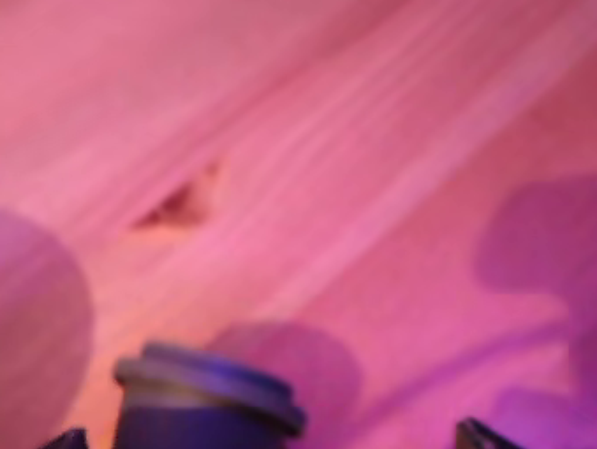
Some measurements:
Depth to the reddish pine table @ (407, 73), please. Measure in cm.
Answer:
21.6
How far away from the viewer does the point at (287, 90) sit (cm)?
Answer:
21.4
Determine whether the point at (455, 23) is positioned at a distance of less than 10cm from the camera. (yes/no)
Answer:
no
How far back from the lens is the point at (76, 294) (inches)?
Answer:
7.0
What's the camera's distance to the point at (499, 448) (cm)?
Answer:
11.5
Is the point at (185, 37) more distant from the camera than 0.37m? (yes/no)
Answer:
no
